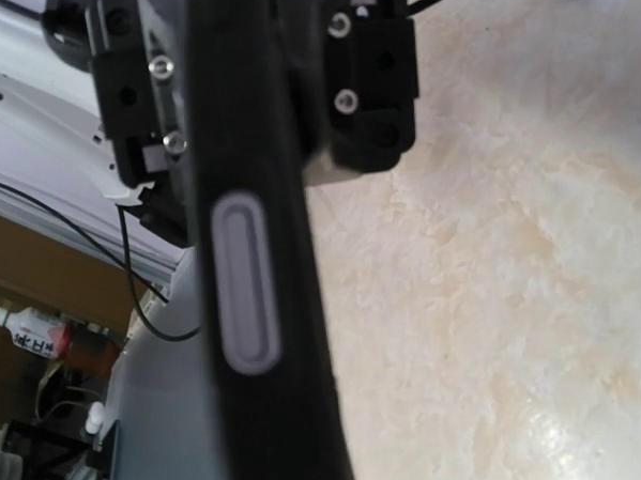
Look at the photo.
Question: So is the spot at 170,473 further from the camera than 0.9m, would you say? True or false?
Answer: False

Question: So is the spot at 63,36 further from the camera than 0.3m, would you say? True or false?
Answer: False

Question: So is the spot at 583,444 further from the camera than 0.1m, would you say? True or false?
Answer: True

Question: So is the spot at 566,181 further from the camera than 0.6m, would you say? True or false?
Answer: False

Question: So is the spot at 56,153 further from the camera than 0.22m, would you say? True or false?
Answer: True

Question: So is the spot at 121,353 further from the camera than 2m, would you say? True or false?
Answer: False

